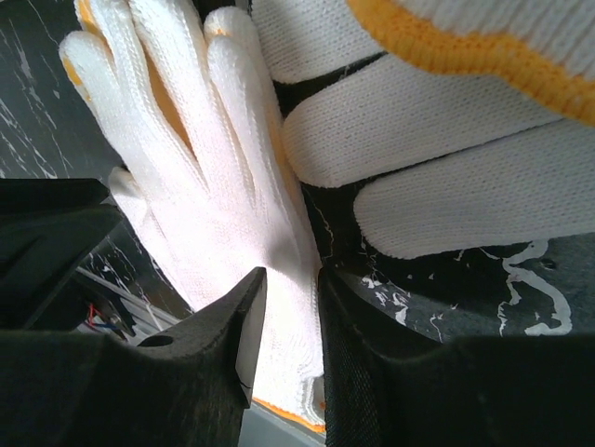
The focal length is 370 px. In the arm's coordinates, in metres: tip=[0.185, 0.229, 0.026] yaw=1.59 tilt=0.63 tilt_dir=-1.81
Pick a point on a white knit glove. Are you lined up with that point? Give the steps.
White knit glove: at (207, 199)
Spot straight below the gripper: (292, 275)
Offset right in the picture ≈ -0.042 m
Offset up in the picture ≈ 0.022 m
Picture right, in the arm's axes = (cos(yaw), sin(yaw)) = (cos(1.59), sin(1.59)) = (-0.019, 1.000)
Picture up, in the arm's axes = (-sin(yaw), cos(yaw)) = (-1.000, -0.019)
Move = offset right × picture right + offset up × picture up = -0.042 × (-0.019, 1.000) + 0.022 × (-1.000, -0.019) = (-0.021, -0.042) m
New position = tip + move = (0.185, 0.229) + (-0.021, -0.042) = (0.164, 0.187) m
Distance to move = √((-0.021)² + (-0.042)²) = 0.047 m
Lined up (within 0.02 m)? 0.047 ≥ 0.02, so no
